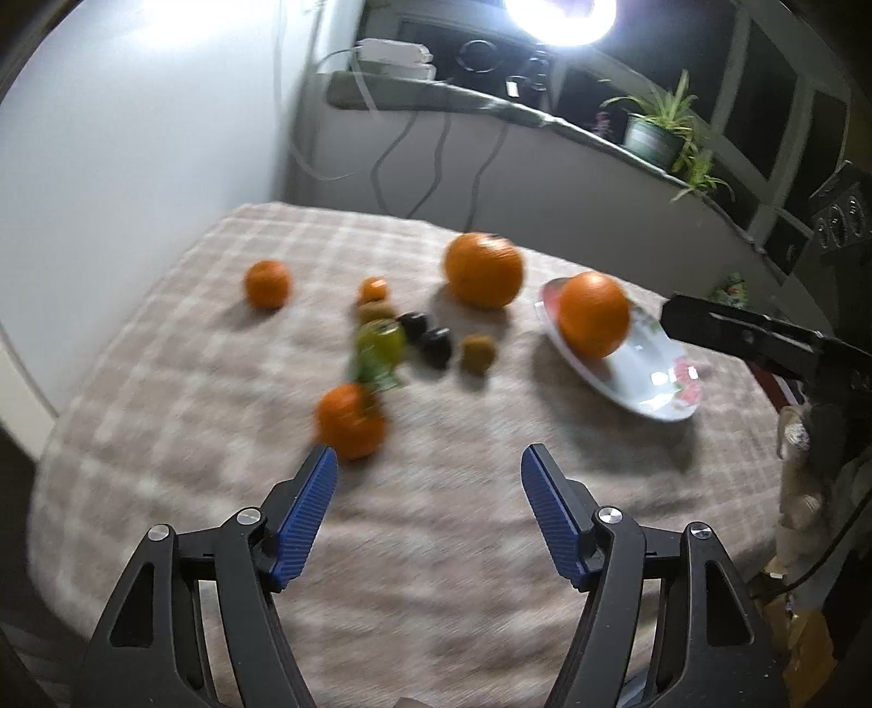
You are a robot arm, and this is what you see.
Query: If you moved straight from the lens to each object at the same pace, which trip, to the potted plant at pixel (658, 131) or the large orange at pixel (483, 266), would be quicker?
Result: the large orange
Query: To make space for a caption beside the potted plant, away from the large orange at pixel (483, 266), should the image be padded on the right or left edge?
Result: right
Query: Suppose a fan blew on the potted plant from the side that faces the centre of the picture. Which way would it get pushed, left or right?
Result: right
